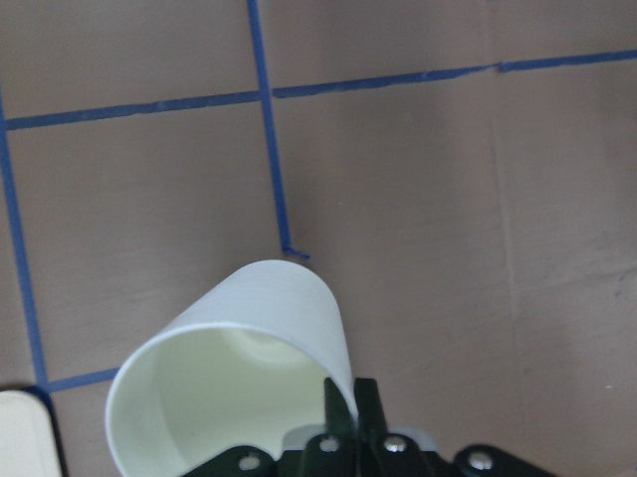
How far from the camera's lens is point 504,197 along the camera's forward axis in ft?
1.65

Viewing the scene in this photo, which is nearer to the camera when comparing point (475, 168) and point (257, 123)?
point (257, 123)

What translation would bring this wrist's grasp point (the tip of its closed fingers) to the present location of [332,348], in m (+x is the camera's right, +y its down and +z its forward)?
(-0.009, -0.023, -0.011)

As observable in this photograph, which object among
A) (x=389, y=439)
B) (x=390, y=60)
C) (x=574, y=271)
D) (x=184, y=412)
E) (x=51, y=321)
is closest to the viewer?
(x=389, y=439)

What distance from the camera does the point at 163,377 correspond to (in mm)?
161

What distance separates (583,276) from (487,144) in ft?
0.62

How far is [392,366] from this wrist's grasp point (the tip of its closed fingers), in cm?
34.1

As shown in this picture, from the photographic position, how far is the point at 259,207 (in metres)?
0.46

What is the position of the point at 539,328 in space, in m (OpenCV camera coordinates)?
(0.245, 0.099, 0.517)

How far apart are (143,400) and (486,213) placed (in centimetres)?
43.0

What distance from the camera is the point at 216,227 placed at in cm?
45.0

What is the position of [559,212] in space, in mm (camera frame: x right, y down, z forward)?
(268, -32, 517)

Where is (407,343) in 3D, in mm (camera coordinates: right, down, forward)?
(92, 109, 489)

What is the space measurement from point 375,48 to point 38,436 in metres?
0.49

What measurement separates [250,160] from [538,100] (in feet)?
1.06

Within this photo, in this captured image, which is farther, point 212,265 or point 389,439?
point 212,265

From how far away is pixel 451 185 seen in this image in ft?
1.61

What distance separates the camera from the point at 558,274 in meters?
0.52

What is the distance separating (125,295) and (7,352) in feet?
0.38

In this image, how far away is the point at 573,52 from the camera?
0.52 m

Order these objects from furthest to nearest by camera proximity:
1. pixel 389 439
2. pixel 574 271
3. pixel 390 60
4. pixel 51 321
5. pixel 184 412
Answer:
pixel 574 271 > pixel 390 60 > pixel 51 321 > pixel 184 412 > pixel 389 439

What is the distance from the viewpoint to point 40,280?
423mm

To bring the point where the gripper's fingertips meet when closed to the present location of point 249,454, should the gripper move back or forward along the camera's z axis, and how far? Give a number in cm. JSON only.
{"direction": "back", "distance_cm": 5.4}

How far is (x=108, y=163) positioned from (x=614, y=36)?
0.56m

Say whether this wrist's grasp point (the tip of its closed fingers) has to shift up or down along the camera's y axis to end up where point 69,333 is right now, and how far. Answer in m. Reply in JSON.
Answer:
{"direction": "down", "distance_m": 0.029}

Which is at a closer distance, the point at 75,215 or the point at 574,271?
the point at 75,215

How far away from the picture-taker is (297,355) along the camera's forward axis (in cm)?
20.8
